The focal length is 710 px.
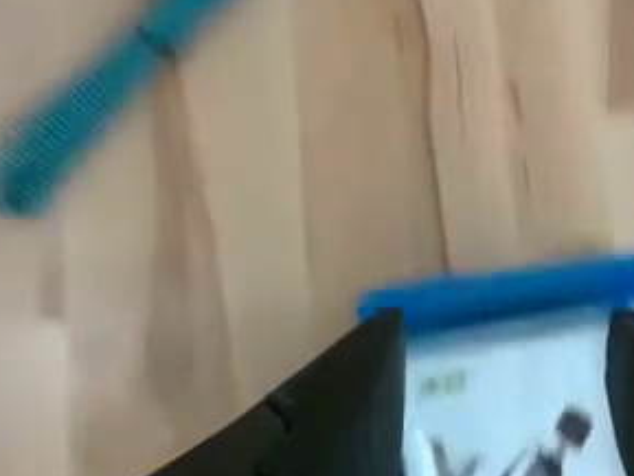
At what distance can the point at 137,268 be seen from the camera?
0.283 metres

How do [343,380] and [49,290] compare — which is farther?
[49,290]

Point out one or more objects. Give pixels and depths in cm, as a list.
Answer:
- packet (510,470): 24.6 cm

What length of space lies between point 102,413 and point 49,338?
0.033 m

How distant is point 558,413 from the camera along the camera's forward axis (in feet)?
0.816

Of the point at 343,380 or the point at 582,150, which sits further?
the point at 582,150

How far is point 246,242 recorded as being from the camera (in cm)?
28.6

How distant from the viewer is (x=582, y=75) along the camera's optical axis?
0.988 ft

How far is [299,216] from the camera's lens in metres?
0.288

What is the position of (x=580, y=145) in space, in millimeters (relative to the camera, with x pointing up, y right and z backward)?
(40, 114, -297)

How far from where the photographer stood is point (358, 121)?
294mm

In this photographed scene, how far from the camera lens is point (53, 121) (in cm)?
27.9

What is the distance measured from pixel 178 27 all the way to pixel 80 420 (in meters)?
0.148

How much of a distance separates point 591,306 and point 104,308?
17.8 cm

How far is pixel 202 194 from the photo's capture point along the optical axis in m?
0.287

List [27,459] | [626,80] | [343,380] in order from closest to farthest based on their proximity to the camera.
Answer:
[343,380], [27,459], [626,80]

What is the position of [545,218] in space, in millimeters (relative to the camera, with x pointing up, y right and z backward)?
(8, 97, -292)

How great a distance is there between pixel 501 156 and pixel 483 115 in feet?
0.064
